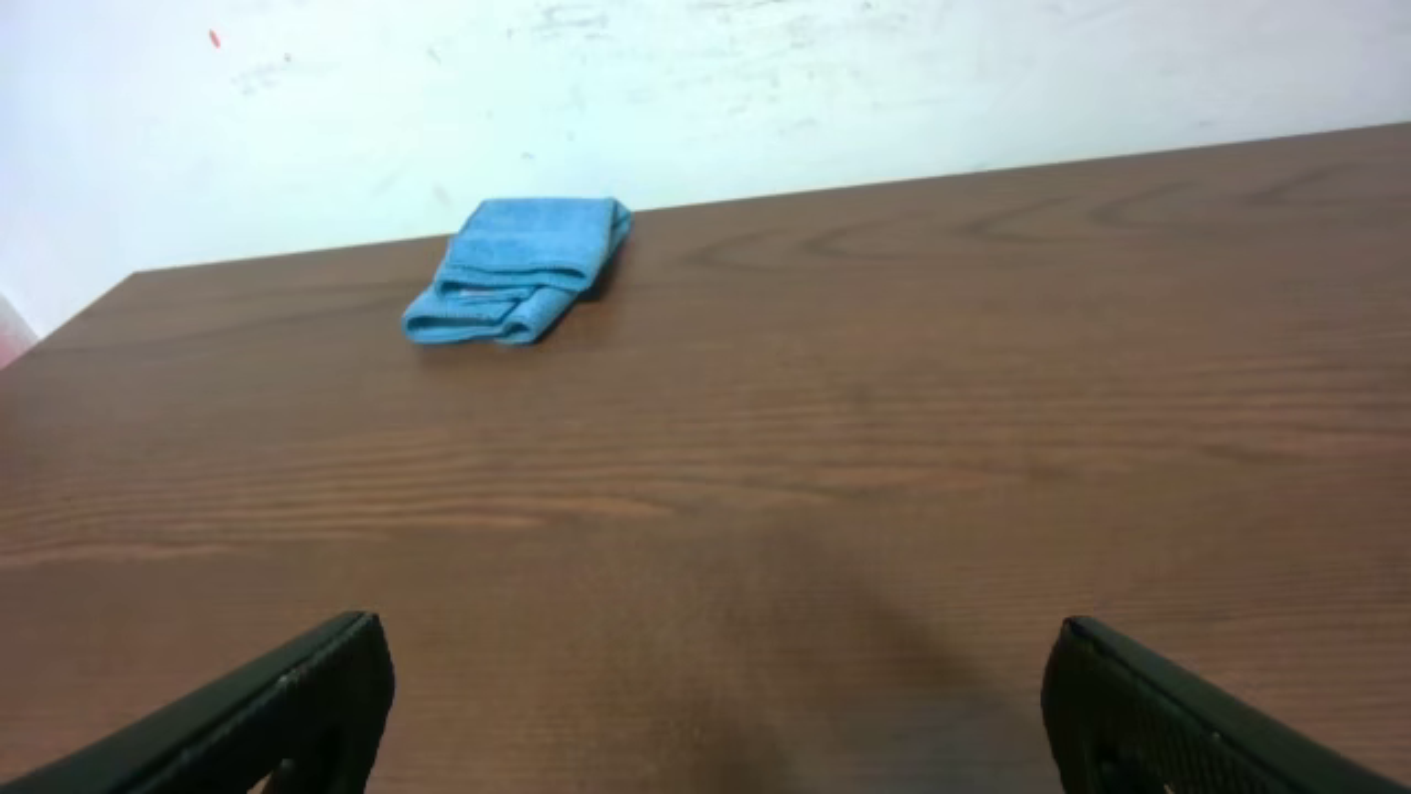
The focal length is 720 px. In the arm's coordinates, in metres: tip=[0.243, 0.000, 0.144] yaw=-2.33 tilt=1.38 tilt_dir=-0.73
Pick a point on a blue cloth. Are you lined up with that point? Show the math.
Blue cloth: at (532, 245)
Where the gripper would land if lowered straight down: below the picture
Error right in the picture ~ -0.139 m
Error up in the picture ~ 0.398 m
Picture right, in the arm's axes = (cos(yaw), sin(yaw)) = (cos(-2.33), sin(-2.33)) = (-0.688, -0.725)
Picture up, in the arm's axes = (-sin(yaw), cos(yaw)) = (0.725, -0.688)
Move = error right * picture right + error up * picture up = -0.139 * (-0.688, -0.725) + 0.398 * (0.725, -0.688) = (0.384, -0.173) m
Goal = tip + move = (0.243, 0.000) + (0.384, -0.173) = (0.627, -0.173) m
Distance to move = sqrt(0.384**2 + (-0.173)**2) = 0.421 m
Lined up (within 0.02 m)? 0.421 >= 0.02, so no
